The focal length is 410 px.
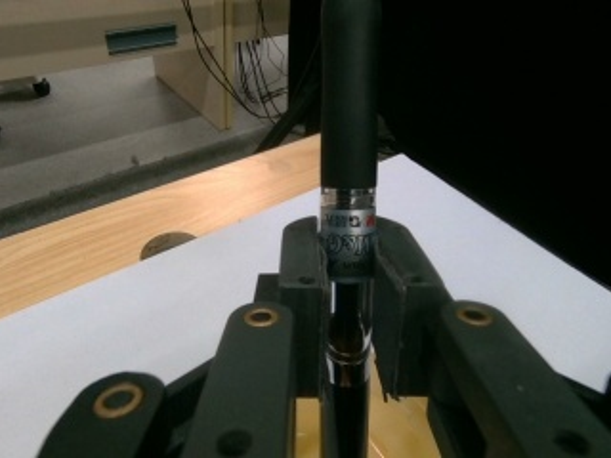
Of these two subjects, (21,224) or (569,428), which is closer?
(569,428)

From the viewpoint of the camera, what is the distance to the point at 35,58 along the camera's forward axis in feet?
3.73

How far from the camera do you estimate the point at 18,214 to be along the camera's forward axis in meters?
1.16

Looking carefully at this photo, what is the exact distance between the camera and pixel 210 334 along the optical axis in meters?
0.26

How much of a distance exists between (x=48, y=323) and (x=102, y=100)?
1692 mm

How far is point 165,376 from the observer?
23.6 cm

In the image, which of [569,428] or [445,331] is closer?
[569,428]

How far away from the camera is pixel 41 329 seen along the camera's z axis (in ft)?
0.81

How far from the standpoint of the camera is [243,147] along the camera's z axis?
1.53 metres

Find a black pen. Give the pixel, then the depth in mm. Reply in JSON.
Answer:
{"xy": [348, 134], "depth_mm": 79}

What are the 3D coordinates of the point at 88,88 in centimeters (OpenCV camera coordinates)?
(-93.0, -60.3, 174.1)

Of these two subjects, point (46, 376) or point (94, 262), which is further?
point (94, 262)

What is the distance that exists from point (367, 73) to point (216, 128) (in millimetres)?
1621

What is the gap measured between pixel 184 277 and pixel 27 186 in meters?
1.25

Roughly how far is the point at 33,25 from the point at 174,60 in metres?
0.65

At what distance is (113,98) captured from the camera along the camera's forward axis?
1702 millimetres

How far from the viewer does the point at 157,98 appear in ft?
5.72

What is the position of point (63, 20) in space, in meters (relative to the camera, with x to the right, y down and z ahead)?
(-0.674, -0.584, 1.128)
